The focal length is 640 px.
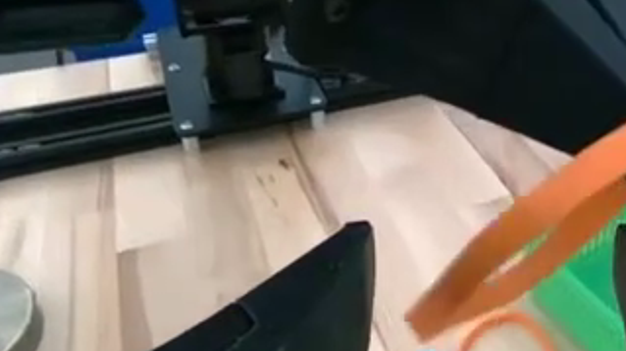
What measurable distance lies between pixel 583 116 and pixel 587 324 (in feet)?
0.865

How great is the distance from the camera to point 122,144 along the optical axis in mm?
553

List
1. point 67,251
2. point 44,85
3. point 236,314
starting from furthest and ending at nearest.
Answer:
point 44,85
point 67,251
point 236,314

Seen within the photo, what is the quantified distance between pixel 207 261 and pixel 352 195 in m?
0.114

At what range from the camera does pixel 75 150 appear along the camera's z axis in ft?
1.798

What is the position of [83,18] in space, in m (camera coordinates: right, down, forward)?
(-0.043, -0.030, 0.131)

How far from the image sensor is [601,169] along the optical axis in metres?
0.085

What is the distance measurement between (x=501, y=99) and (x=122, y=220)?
412mm

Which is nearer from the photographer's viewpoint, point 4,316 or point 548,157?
point 4,316

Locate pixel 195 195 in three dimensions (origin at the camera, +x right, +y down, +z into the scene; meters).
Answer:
(-0.085, 0.014, 0.504)

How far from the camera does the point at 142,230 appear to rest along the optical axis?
18.85 inches

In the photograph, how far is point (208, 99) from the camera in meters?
0.566

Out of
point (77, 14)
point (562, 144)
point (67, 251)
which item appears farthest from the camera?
point (67, 251)

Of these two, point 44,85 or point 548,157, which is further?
point 44,85

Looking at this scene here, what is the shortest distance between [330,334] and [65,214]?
45.6 centimetres

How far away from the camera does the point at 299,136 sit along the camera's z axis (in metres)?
0.555

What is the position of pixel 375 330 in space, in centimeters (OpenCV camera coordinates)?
(3.9, 9.2, 38.3)

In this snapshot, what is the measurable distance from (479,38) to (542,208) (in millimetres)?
40

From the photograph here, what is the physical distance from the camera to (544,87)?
10.7 cm

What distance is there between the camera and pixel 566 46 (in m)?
0.101

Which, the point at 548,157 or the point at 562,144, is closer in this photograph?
the point at 562,144

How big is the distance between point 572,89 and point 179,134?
18.18 inches

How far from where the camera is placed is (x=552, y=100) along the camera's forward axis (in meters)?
0.107
